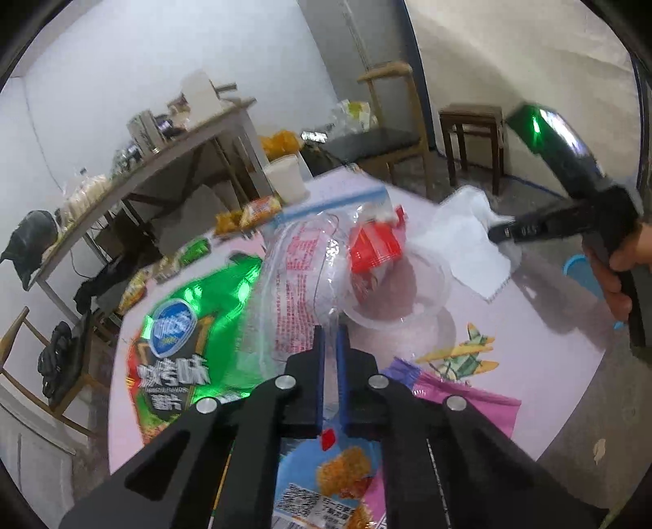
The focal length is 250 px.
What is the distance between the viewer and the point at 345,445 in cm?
12.6

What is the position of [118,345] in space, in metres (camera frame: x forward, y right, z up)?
(0.341, -0.395, -0.136)

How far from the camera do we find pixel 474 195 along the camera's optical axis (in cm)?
26.6

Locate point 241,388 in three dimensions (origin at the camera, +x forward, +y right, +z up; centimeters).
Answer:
(15.1, -5.7, -7.7)

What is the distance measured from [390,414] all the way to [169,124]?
1251 millimetres

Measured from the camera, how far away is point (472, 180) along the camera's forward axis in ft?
3.974

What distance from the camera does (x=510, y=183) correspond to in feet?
3.550

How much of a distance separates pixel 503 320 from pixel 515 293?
0.111 feet

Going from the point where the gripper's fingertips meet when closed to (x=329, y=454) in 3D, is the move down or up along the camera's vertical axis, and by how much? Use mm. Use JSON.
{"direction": "down", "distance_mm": 74}

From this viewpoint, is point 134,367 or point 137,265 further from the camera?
point 137,265

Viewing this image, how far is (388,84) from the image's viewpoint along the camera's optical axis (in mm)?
1305

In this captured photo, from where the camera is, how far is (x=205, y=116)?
0.569 m

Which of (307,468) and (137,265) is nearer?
(307,468)

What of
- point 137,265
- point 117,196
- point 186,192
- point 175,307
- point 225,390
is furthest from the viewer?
point 186,192

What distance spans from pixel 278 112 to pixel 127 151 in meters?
1.274

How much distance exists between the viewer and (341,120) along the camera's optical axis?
3.915ft

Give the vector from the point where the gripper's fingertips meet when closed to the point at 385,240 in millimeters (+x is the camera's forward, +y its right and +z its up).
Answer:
(69, 48, 62)

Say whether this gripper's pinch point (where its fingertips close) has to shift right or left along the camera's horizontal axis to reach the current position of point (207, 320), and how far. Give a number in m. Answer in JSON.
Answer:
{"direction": "left", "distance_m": 0.092}

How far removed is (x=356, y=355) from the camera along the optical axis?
100mm

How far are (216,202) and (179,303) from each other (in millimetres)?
1207

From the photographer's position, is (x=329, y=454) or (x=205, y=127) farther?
(x=205, y=127)

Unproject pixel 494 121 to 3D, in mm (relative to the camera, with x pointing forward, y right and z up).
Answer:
(783, 760, 692)

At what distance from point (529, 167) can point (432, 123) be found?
2.555ft

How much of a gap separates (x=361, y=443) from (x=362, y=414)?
8.2cm

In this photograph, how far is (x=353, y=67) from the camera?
4.254ft

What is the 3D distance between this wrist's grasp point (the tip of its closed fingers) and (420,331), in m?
0.110

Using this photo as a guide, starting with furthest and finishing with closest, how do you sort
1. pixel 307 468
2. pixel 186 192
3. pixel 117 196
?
pixel 186 192 > pixel 117 196 > pixel 307 468
